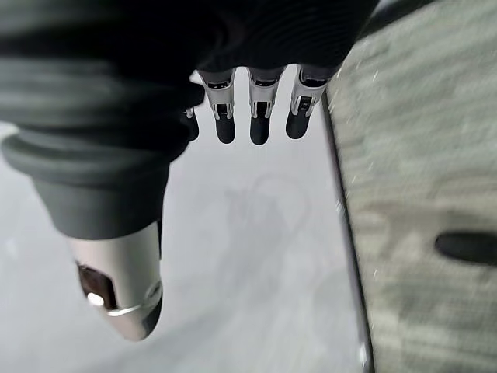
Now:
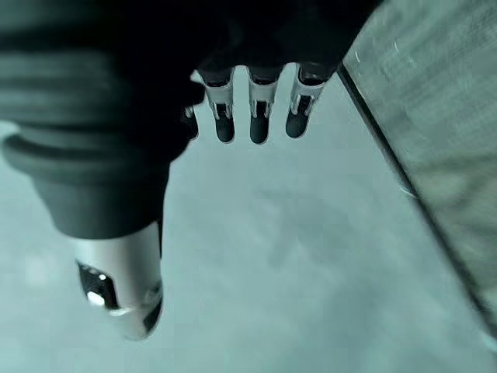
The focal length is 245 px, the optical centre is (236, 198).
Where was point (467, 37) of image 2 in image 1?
[437, 83]
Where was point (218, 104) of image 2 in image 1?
on the gripper
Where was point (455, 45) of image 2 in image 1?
[425, 87]
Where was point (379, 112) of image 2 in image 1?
[342, 130]
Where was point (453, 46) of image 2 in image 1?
[423, 88]
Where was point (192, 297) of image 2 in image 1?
[63, 252]
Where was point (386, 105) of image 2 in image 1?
[349, 125]
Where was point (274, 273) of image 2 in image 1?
[182, 251]
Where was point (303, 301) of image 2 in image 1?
[205, 289]
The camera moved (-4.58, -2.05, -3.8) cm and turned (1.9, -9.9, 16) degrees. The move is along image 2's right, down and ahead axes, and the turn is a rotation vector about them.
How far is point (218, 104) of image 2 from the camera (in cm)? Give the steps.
Same point in image 1: it moves with the camera, so can't triangulate
Estimated depth ≈ 15.2 cm
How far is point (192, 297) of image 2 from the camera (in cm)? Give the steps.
Same point in image 1: (63, 252)
Lens distortion: small
Without the rotation = (63, 252) rotated by (-1.9, 9.9, -16) degrees = (138, 292)
Disparity in x = 138 − 192 = -54 px
Pixels from centre = 138 − 236 = -98 px
Depth = (focal length × move right − pixels from centre × move ahead) / disparity = (245 × (-4.58) − (-98) × (-3.8)) / (-54) = (-1122.1 − 372.4) / (-54) = -1494.5 / (-54) = 27.7 cm
